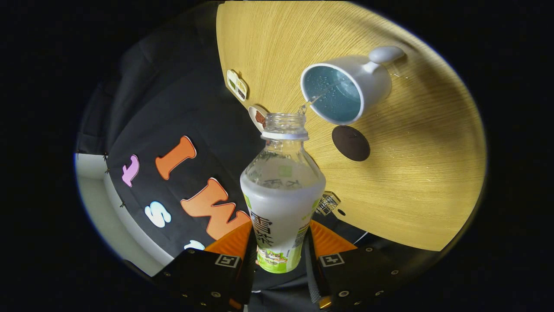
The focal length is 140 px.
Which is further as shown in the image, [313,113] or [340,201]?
[340,201]

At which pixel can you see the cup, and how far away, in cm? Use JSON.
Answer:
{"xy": [344, 89], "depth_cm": 19.1}

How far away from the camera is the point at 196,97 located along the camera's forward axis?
72.5 centimetres

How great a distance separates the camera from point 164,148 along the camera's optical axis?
0.665m

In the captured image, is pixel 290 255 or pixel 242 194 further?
pixel 242 194

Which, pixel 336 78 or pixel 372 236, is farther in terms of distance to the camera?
pixel 372 236

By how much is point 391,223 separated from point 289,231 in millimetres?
547

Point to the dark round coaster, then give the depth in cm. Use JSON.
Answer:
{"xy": [350, 143], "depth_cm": 31.7}

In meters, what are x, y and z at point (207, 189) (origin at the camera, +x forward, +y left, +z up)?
(0.684, 0.396, -0.170)

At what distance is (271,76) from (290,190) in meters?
0.406

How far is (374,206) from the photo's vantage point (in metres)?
0.405

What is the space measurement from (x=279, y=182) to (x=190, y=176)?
0.786 meters

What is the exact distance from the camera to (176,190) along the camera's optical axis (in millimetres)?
655

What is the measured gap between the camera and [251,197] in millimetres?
83

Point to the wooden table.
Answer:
[415, 182]

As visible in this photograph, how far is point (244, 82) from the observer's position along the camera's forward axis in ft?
1.603

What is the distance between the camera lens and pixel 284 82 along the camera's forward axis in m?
0.331

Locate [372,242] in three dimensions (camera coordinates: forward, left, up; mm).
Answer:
(660, -622, -626)

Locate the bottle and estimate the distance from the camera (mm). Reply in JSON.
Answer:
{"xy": [281, 195], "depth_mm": 76}

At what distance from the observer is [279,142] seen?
87 millimetres

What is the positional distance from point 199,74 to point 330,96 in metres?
1.088
